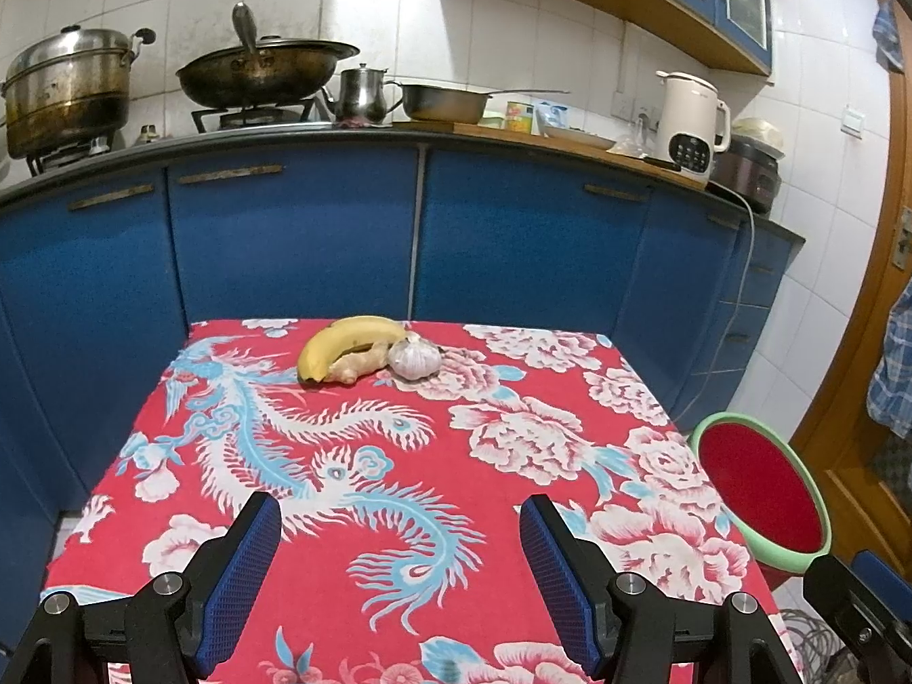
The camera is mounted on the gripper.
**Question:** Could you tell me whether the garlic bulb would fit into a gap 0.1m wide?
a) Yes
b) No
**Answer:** a

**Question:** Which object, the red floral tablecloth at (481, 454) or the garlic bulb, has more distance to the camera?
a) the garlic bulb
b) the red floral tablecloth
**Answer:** a

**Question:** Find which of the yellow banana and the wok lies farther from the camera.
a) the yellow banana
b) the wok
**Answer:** b

